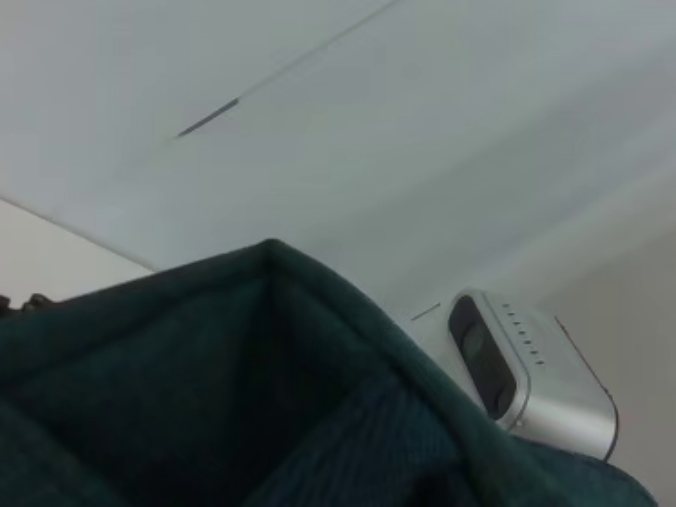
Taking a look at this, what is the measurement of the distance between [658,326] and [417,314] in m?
0.48

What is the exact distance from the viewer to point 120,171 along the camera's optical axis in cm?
68.7

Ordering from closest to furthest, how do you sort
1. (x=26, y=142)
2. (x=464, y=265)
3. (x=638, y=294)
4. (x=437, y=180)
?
1. (x=26, y=142)
2. (x=437, y=180)
3. (x=464, y=265)
4. (x=638, y=294)

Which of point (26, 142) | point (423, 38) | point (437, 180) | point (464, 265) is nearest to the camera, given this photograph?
point (26, 142)

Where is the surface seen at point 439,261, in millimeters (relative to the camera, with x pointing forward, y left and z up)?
(1196, -110, -9)

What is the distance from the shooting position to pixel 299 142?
76.4 centimetres

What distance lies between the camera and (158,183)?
0.72 meters

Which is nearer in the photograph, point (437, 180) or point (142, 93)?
point (142, 93)

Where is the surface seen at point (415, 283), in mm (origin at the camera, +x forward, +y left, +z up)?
(1223, -86, -33)

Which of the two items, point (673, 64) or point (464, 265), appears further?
point (464, 265)

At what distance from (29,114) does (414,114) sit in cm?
31.5

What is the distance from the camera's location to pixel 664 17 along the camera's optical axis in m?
0.86

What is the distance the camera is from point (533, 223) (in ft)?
4.04

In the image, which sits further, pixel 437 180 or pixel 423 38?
pixel 437 180

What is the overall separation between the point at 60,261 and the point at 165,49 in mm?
177

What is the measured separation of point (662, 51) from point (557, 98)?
0.322 ft

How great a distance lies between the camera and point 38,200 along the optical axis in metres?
0.67

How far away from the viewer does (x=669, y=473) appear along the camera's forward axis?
1.63m

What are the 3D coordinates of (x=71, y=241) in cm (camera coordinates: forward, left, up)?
(72.6, 17.6, 0.8)

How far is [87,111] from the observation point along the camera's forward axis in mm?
609

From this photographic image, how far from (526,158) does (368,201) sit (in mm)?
176

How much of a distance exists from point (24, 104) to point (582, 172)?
27.71 inches

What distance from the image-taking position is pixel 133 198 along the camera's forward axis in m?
0.73
